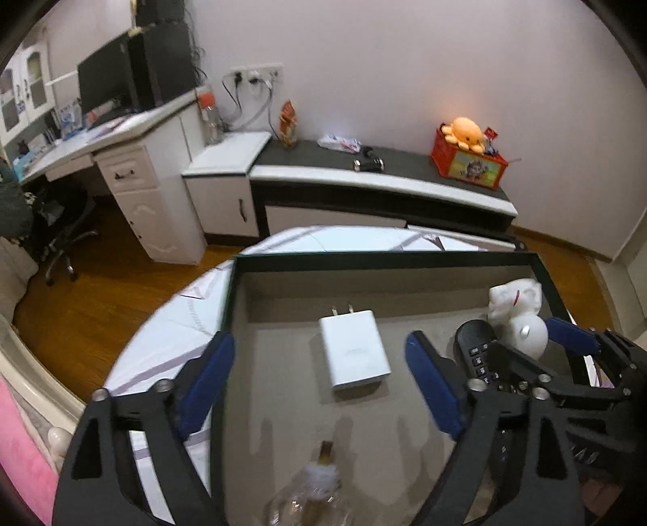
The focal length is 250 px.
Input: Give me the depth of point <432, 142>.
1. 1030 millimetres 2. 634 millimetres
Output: 1
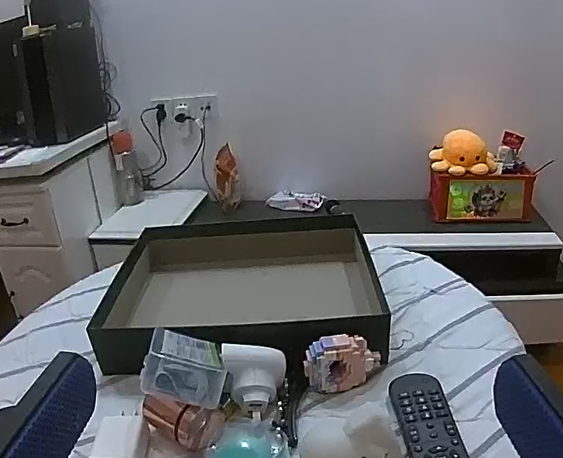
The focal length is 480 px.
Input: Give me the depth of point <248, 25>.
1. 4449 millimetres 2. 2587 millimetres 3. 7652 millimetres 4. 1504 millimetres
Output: 4
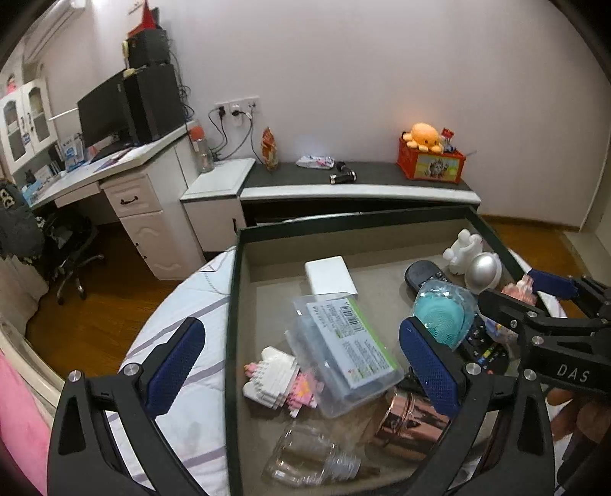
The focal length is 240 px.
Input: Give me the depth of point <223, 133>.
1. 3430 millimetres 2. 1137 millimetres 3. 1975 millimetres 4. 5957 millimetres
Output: 2
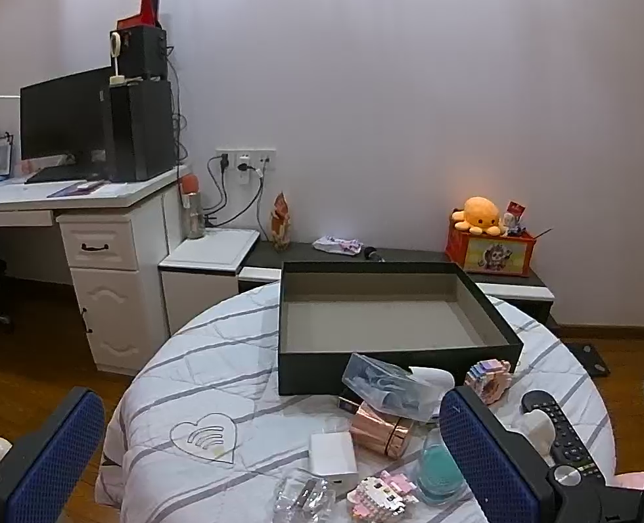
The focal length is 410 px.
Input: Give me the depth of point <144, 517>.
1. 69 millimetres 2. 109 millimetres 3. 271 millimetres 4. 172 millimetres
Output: 3
